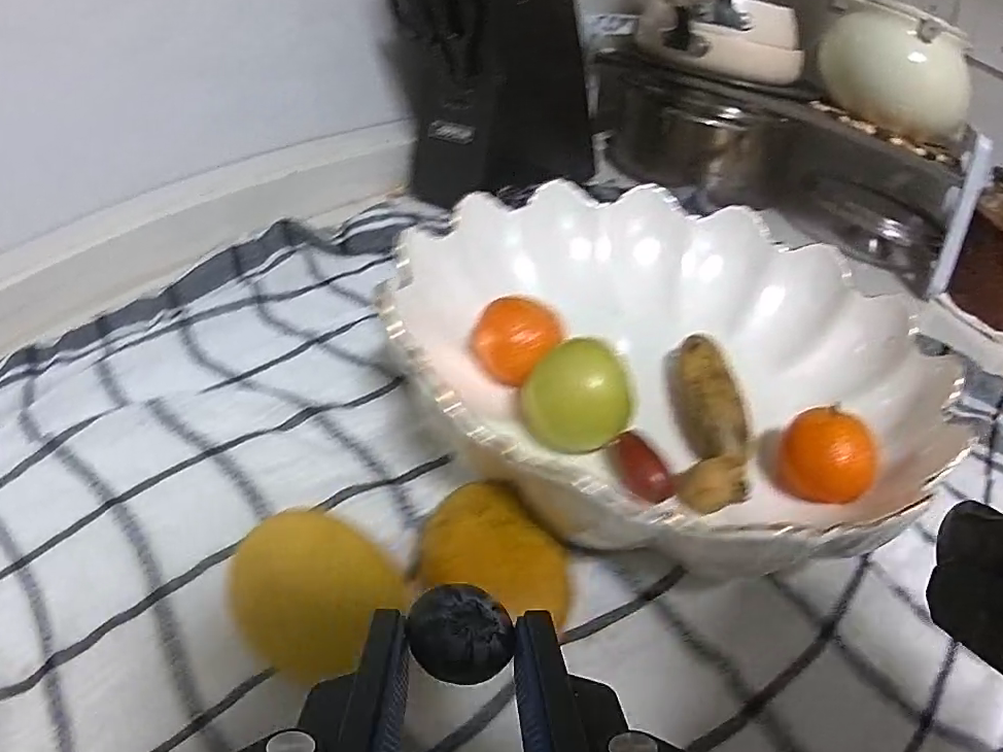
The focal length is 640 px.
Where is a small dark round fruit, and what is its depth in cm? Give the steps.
Location: (458, 635)
Opposite edges: (460, 584), (460, 684)
Size in pixels = 684 - 584 = 100 px
Physical size: about 2.0 cm
Distance = focal length * physical size / size in pixels = 640 * 2.0 / 100 = 12.8 cm
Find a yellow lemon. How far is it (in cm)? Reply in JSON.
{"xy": [310, 584], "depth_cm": 18.3}
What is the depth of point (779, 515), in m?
0.255
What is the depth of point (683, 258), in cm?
37.0
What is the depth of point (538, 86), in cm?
43.6
